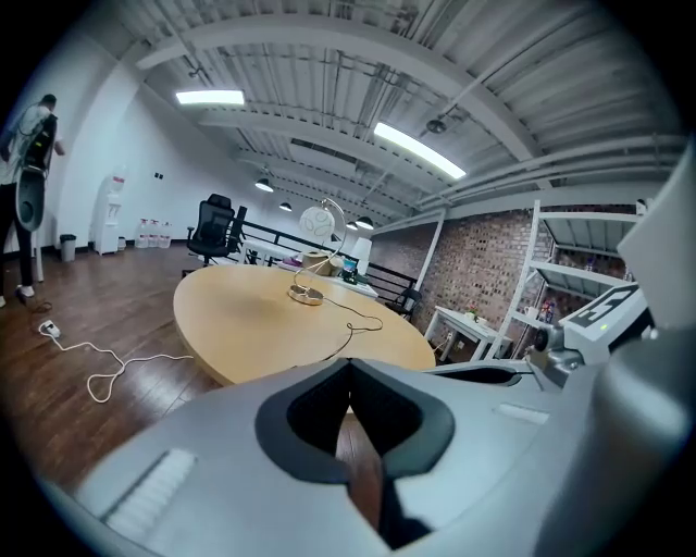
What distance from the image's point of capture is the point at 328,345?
1.303 feet

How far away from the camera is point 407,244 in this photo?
4.273 m

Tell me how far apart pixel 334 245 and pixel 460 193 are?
3720mm

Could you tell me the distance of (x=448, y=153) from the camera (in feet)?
6.274

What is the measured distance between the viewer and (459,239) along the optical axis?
8.277 feet

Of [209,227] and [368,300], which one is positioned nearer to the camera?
[368,300]

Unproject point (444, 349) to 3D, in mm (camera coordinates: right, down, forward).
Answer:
(1417, 1066, 2107)

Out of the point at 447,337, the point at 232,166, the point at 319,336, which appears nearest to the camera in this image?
the point at 319,336

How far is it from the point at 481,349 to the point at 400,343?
4.118 ft

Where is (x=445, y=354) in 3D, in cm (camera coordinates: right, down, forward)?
(140.1, 110.4, 204.1)

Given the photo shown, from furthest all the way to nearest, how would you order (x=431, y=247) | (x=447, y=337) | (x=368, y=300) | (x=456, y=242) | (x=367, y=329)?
(x=431, y=247) > (x=456, y=242) > (x=447, y=337) > (x=368, y=300) > (x=367, y=329)

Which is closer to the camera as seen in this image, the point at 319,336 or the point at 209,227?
the point at 319,336

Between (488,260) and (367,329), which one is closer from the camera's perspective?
(367,329)

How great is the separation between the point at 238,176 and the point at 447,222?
19.230ft

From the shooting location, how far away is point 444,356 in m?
2.047

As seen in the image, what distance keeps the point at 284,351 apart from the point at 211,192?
16.702ft

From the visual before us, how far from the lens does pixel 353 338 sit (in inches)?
18.66

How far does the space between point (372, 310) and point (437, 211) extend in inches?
129.56

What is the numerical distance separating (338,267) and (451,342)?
196.6 centimetres

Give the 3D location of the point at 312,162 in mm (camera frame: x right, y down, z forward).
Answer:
(-774, -2517, 3113)

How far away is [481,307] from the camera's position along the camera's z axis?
181.2 cm

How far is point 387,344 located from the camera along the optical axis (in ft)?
1.662

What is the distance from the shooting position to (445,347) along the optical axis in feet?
6.937
